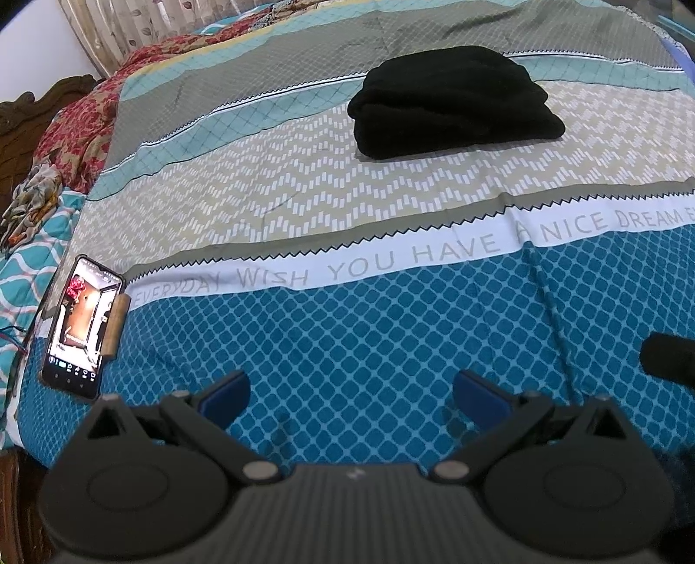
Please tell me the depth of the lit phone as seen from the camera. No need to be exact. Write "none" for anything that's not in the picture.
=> Looks like 25 cm.
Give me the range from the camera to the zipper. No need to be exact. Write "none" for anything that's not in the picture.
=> none
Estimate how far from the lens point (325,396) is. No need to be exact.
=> It's roughly 19 cm from the lens.
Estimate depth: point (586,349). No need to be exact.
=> I'd estimate 16 cm.
